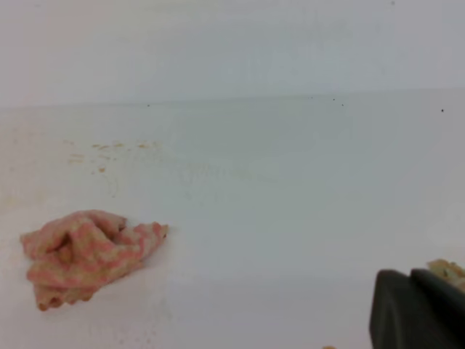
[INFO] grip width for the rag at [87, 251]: 0.060 m.
